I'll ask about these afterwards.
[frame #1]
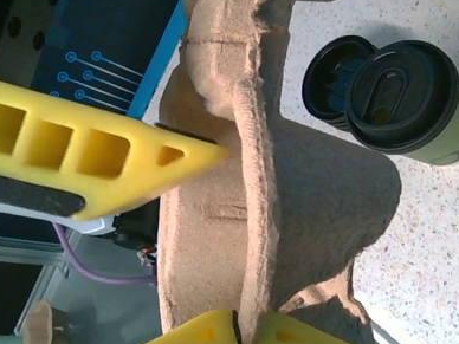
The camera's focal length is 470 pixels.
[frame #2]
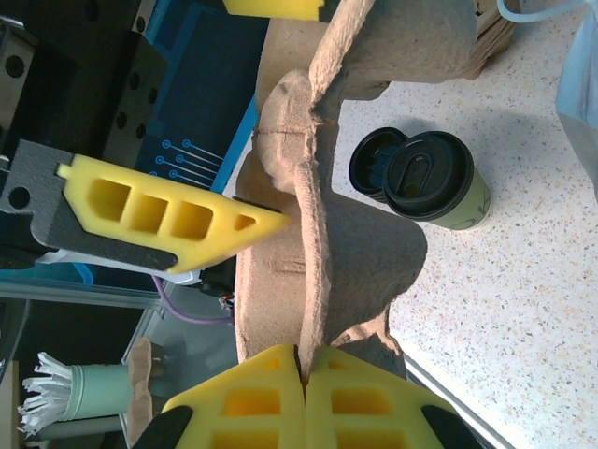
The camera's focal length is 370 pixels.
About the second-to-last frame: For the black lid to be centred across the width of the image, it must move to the left.
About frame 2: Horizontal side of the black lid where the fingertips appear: left
